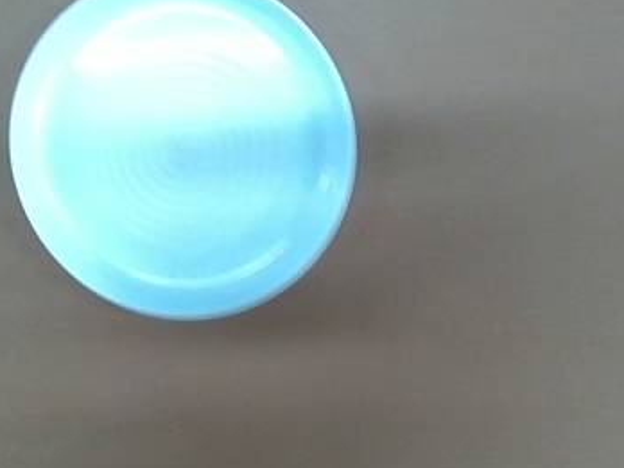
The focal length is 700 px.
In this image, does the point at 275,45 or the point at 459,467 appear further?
the point at 459,467

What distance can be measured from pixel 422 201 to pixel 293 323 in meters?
0.103

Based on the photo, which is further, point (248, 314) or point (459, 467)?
point (459, 467)

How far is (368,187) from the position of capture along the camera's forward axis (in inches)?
15.87

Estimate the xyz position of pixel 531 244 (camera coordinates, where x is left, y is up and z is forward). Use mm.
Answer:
(-125, -7, 417)

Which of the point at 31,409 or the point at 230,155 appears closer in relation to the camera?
the point at 230,155

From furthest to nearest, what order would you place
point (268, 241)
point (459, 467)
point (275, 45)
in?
point (459, 467) > point (268, 241) > point (275, 45)

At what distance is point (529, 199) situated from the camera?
0.411m

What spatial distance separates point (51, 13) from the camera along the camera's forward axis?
36.8cm

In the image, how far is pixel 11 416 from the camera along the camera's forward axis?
416mm

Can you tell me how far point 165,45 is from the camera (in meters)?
0.371

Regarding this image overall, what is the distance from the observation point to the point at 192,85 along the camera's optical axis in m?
0.378

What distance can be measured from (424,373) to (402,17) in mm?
207

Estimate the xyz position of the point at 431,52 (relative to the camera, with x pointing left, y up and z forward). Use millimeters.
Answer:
(-63, 97, 389)

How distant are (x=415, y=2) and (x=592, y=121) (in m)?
0.118

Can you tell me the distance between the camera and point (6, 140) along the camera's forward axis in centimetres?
38.0

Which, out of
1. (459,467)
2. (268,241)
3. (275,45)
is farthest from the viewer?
(459,467)

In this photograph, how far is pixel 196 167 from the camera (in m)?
0.388

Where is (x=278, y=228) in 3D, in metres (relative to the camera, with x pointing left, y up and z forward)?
(0.020, 0.003, 0.398)

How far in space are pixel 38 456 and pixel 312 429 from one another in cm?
17.8

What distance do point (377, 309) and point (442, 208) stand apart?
69 mm

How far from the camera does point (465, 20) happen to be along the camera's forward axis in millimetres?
386

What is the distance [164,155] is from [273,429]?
18.4 cm
